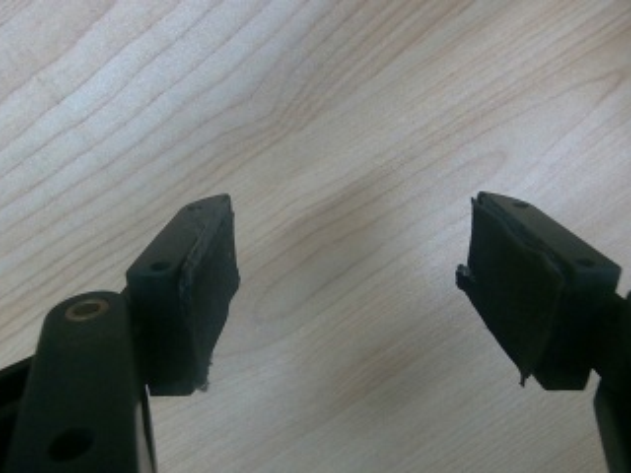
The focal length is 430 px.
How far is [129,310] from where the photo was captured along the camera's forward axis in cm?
7.5

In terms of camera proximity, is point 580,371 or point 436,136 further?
point 436,136

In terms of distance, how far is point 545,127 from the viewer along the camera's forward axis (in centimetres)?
14.6

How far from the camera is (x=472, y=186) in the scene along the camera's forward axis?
0.149 meters

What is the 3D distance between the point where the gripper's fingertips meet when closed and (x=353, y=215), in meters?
0.044

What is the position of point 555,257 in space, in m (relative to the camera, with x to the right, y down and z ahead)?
(0.044, 0.004, 0.077)

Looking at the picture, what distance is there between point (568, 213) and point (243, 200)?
115 millimetres

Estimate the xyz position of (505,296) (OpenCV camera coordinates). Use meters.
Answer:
(0.041, 0.013, 0.091)

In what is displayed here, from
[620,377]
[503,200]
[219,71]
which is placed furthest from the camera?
[219,71]

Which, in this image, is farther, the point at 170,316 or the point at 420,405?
the point at 420,405

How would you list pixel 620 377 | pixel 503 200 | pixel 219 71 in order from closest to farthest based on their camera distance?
1. pixel 620 377
2. pixel 503 200
3. pixel 219 71

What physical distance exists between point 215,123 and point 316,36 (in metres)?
0.045

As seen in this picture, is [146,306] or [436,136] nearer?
[146,306]

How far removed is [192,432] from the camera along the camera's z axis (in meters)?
0.161

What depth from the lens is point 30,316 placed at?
0.514 feet

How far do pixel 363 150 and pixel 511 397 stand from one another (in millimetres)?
106

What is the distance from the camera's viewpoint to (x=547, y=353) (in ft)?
0.255

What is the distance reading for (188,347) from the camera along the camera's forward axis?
0.255ft

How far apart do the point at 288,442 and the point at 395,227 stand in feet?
0.294

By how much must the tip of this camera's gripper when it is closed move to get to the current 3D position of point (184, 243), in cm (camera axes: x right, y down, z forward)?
(-3.3, 0.6, -2.3)

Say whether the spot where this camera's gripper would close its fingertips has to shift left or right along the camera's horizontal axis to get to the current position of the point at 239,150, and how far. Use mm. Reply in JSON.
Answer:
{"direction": "left", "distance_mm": 34}

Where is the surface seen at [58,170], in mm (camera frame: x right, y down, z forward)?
(-90, -23, 151)

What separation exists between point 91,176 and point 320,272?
8.7 cm

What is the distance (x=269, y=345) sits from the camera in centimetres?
15.6

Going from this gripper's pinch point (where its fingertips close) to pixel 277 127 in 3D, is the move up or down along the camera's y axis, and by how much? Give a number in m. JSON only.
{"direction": "up", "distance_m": 0.033}

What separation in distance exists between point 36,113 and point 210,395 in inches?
4.60

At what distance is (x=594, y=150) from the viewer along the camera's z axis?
0.147m
